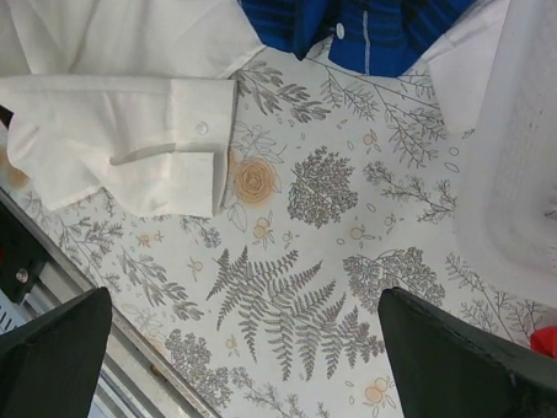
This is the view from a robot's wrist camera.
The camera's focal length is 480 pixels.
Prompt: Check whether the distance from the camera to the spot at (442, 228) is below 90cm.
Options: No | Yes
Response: Yes

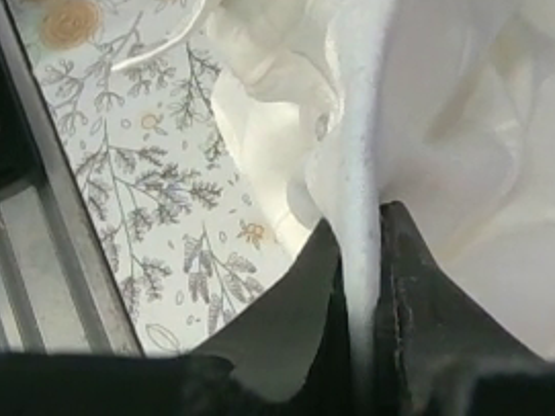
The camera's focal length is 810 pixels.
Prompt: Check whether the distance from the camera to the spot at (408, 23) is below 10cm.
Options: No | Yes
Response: No

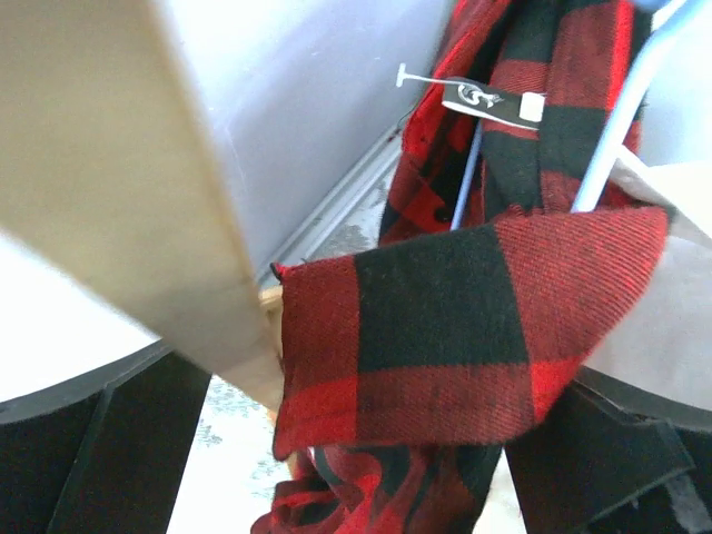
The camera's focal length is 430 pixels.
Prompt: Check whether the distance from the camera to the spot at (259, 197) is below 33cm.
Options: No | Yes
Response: No

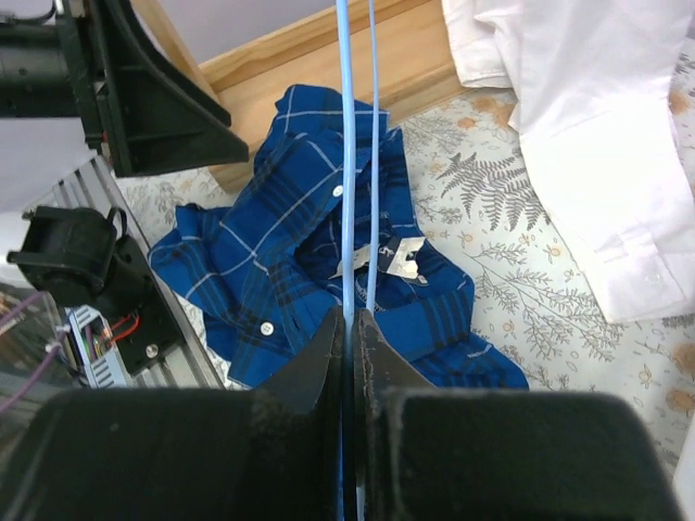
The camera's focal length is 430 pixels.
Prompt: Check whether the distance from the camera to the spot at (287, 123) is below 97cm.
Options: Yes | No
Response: Yes

